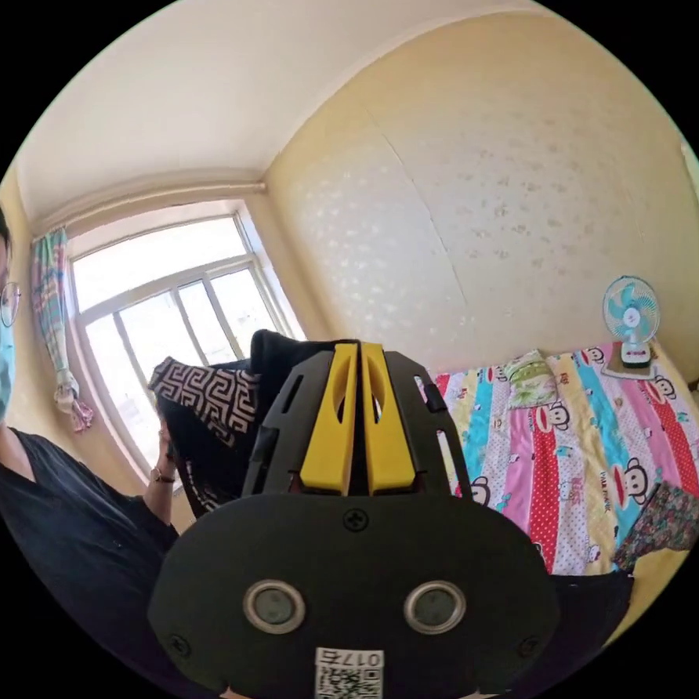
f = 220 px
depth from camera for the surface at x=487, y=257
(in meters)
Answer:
roughly 1.141m
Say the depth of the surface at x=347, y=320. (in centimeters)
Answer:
roughly 212.0cm
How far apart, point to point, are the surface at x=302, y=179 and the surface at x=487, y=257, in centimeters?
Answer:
roughly 173.1cm
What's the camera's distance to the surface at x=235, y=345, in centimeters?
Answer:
roughly 183.3cm
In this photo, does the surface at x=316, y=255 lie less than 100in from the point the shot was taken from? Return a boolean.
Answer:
true
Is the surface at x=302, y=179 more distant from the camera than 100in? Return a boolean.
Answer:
false
